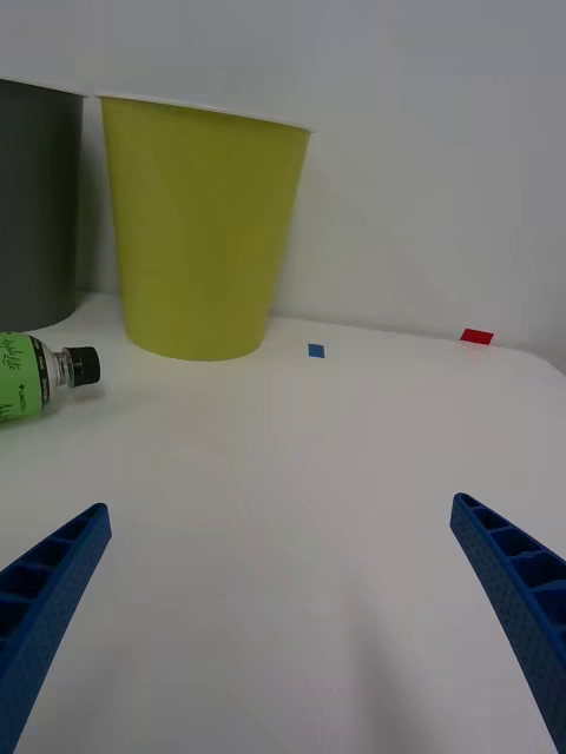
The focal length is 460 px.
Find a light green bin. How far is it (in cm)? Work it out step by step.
Location: (203, 230)
Edges: (164, 356), (206, 111)
Span in the image = √((206 − 164)² + (356 − 111)²) = 249 px
Physical span ≈ 23.2 cm
Distance from the camera = focal length × physical span / span in the image = 460 × 23.2 / 249 = 42.9 cm
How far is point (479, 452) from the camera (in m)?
0.405
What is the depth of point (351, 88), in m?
0.503
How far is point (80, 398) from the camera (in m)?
0.387
